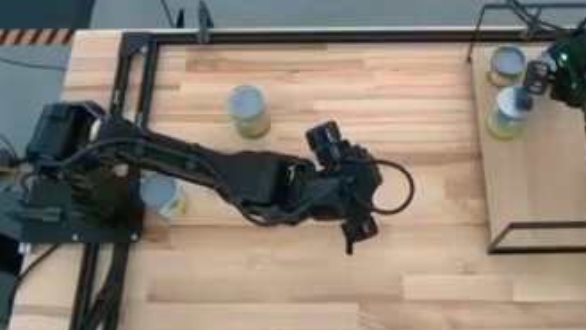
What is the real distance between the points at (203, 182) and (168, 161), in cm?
5.1
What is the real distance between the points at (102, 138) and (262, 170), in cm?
18.8
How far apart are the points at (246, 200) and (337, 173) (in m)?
0.15
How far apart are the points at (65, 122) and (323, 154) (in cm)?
34.9
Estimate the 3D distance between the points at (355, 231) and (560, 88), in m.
0.44
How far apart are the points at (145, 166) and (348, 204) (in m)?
0.25
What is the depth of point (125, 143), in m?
0.66
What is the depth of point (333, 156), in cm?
85.7
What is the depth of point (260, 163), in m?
0.71
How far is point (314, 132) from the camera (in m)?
0.85
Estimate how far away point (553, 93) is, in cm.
97.6
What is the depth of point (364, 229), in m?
0.82
